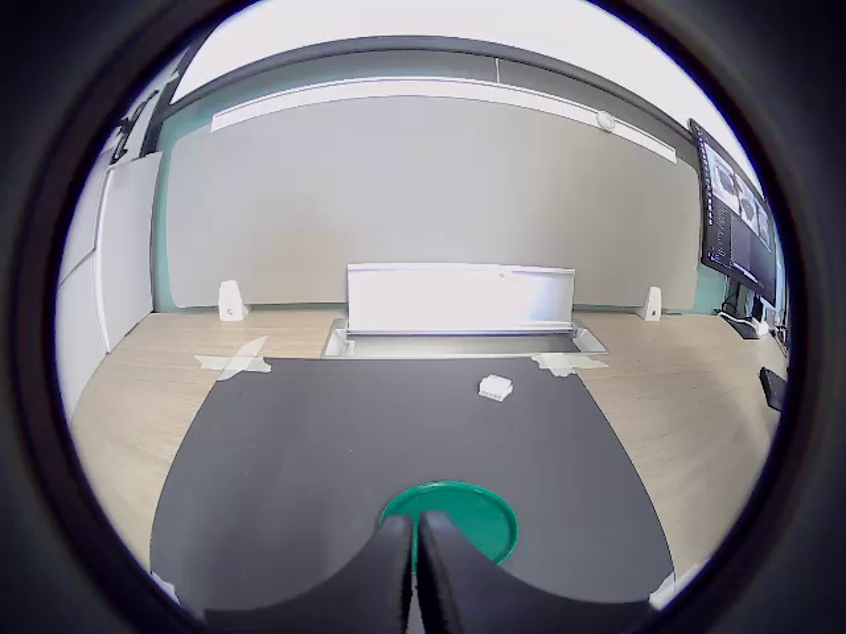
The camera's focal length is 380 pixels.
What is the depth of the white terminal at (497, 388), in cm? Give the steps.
Real size ≈ 3.0 cm
Edge pixels: (480, 383), (511, 392)
Size in the image = √((511 − 480)² + (392 − 383)²) = 32 px
Distance from the camera = focal length × real size / size in the image = 380 × 3.0 / 32 = 35.6 cm
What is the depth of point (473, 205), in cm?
45.3
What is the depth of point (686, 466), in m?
0.215
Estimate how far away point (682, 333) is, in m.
0.481
